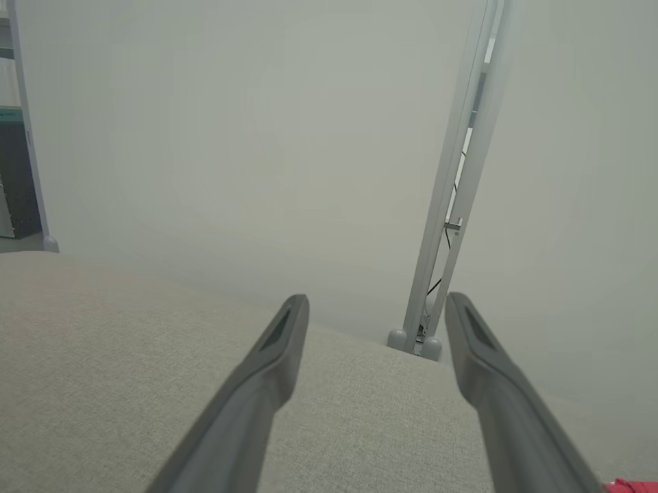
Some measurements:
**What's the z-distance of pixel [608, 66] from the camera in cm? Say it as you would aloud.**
Forty-six centimetres.

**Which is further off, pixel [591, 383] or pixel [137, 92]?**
Pixel [137, 92].

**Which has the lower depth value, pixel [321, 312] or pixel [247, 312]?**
Pixel [247, 312].

